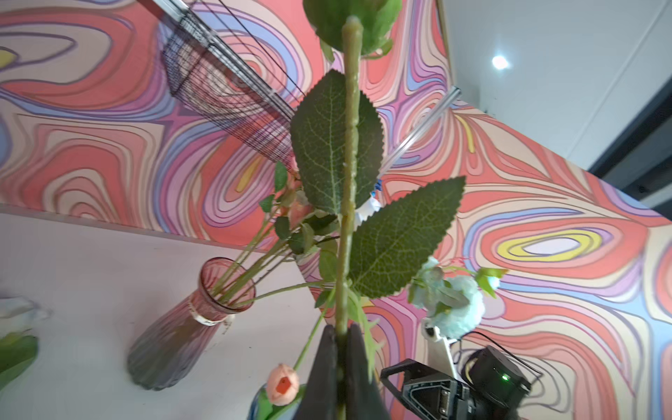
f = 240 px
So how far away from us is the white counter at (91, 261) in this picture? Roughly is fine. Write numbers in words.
four hundred fifty-eight millimetres

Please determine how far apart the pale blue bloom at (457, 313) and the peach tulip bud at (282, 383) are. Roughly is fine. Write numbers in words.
two hundred five millimetres

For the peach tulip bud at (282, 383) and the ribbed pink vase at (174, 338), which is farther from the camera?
the ribbed pink vase

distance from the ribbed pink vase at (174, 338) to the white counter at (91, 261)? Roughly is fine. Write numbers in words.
two hundred fifty-six millimetres

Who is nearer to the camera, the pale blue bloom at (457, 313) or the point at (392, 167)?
the pale blue bloom at (457, 313)

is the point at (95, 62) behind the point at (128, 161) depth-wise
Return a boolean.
false

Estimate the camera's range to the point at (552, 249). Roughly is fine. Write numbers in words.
six hundred seventy-four millimetres

